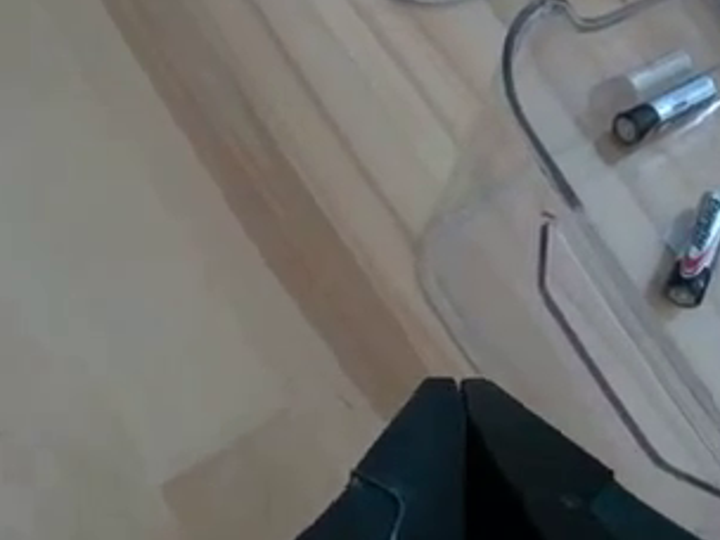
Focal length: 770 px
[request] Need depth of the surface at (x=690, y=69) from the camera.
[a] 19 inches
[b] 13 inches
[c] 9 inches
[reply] b
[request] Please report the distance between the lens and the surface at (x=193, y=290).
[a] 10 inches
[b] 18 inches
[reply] a
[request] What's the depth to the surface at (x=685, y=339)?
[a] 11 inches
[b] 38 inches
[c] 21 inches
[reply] a
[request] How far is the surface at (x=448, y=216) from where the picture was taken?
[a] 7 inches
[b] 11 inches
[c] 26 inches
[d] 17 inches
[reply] b
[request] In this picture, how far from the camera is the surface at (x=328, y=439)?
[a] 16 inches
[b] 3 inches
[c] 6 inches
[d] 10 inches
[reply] d
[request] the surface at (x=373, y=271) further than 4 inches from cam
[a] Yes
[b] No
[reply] a
